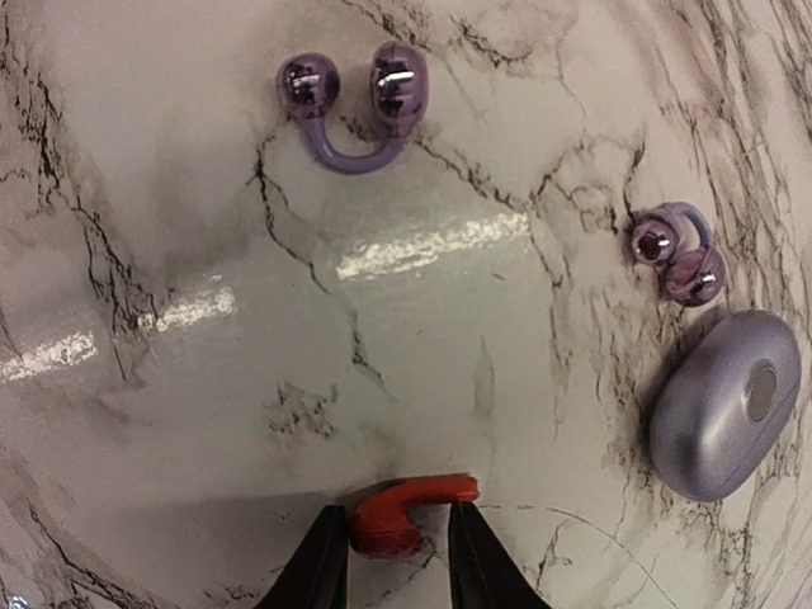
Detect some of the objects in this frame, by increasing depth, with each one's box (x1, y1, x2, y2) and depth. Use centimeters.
1. purple clip-on earbud: [277, 42, 429, 174], 7.4 cm
2. purple clip-on earbud: [632, 203, 726, 307], 9.5 cm

